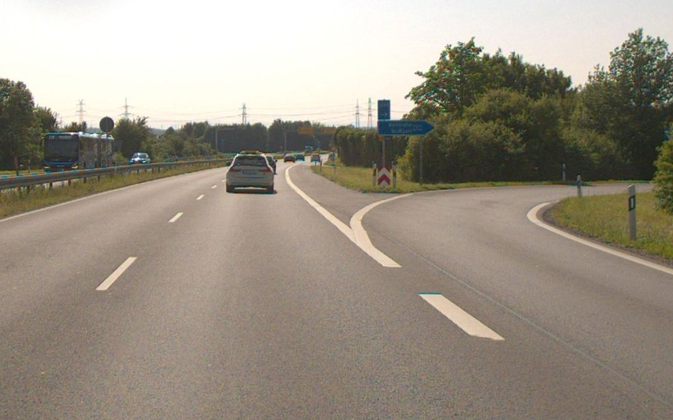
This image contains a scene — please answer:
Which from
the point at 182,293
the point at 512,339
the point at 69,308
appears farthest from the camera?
the point at 182,293

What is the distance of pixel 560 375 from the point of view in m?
7.96

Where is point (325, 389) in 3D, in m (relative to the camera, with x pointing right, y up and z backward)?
(-0.08, -1.12, -7.33)

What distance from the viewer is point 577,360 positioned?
861cm

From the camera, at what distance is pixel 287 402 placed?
6985 mm

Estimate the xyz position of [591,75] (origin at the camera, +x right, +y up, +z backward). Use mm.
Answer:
(18168, 9172, -80371)

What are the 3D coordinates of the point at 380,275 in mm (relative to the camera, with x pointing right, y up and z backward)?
(566, -795, -14393)

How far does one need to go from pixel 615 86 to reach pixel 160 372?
2834 inches

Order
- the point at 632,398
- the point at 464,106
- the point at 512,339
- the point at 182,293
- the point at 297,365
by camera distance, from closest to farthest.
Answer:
the point at 632,398
the point at 297,365
the point at 512,339
the point at 182,293
the point at 464,106

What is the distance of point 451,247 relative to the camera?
18849 mm

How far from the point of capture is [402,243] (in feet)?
64.2

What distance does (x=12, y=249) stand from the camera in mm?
16945

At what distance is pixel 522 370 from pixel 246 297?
14.2ft

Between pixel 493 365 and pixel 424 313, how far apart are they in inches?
102

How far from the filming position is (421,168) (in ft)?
216

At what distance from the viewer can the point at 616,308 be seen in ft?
38.7

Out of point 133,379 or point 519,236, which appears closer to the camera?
point 133,379

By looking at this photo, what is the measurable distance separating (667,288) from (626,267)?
272 cm

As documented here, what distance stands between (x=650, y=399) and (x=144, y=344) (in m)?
3.86

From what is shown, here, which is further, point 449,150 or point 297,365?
point 449,150

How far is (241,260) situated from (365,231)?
21.8ft

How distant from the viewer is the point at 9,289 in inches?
476

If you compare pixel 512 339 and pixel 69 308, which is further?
pixel 69 308
